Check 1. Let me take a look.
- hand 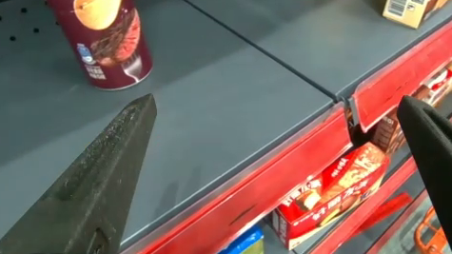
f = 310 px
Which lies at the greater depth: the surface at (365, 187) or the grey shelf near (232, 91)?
the surface at (365, 187)
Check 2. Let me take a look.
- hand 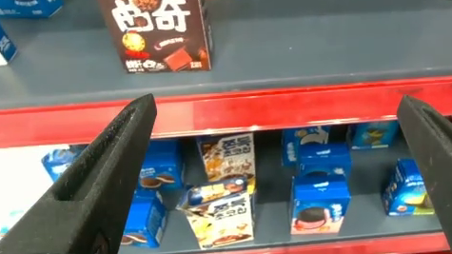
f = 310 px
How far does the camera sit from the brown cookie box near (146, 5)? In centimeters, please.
roughly 27.1 cm
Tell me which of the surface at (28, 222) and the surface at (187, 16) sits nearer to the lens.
the surface at (28, 222)
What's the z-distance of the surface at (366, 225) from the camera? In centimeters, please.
roughly 56.4 cm
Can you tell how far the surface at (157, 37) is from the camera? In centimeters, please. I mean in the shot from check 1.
roughly 35.2 cm
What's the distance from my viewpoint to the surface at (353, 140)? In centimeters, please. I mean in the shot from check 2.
roughly 65.8 cm
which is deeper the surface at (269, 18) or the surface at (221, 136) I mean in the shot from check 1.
the surface at (269, 18)
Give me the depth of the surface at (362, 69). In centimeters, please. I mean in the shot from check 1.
roughly 28.8 cm
